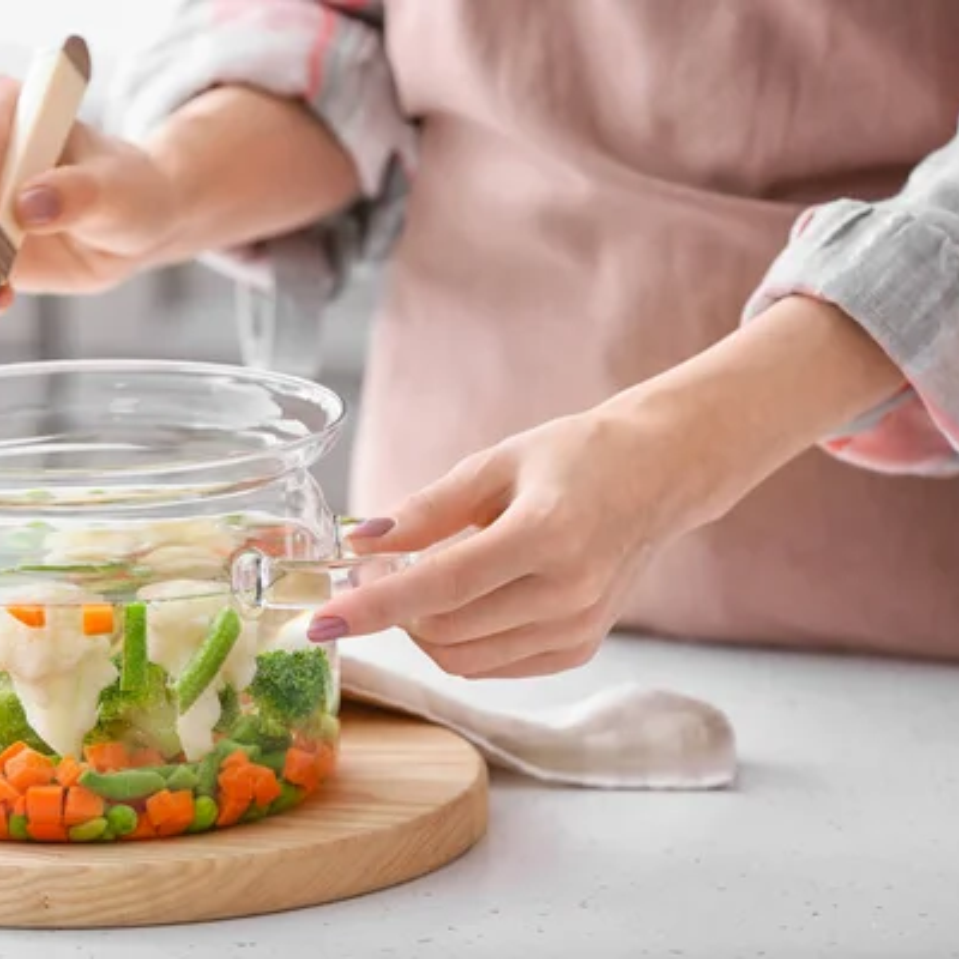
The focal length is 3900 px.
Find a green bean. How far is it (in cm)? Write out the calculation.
Location: (207, 658)
Endpoints: (178, 710), (236, 612)
Span in the image = sqrt((236 - 178)^2 + (710 - 612)^2) = 114 px
Actual span: about 4.1 cm
Depth = focal length * actual span / span in the image = 3900 * 4.1 / 114 = 140.3 cm
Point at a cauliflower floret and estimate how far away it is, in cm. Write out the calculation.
Location: (46, 660)
Endpoints: (10, 588), (80, 754)
Span in the image = sqrt((80 - 10)^2 + (754 - 588)^2) = 180 px
Actual span: about 6.4 cm
Depth = focal length * actual span / span in the image = 3900 * 6.4 / 180 = 138.7 cm
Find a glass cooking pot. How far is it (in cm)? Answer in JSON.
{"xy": [85, 602], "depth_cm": 139.2}
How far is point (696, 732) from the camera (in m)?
1.547
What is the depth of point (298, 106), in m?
1.894
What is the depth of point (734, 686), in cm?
170.1
